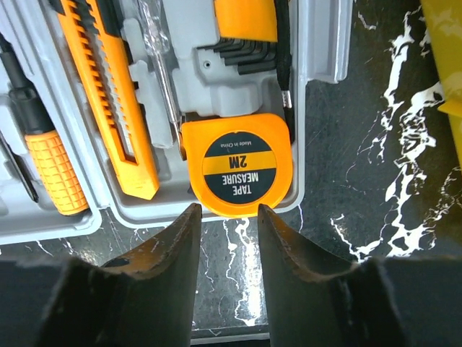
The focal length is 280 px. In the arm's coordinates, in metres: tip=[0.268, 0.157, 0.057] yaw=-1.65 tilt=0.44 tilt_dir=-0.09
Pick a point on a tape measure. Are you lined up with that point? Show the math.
Tape measure: pixel (240, 155)
Spot straight below the gripper: (230, 202)
Gap right in the image: about 0.006 m
Gap up in the image: about 0.026 m
Image right, in the arm's axes = (cos(yaw), sin(yaw)) = (cos(-1.65), sin(-1.65)) = (-0.079, -0.997)
Image up, in the arm's axes = (-sin(yaw), cos(yaw)) = (0.997, -0.079)
Move = gap right * image right + gap up * image up = 0.006 * (-0.079, -0.997) + 0.026 * (0.997, -0.079) = (0.025, -0.008) m
Target = tip + move = (0.268, 0.157) + (0.025, -0.008) = (0.293, 0.149) m
Distance to move = sqrt(0.025^2 + (-0.008)^2) = 0.026 m
Lined up (within 0.02 m)? 0.026 >= 0.02, so no
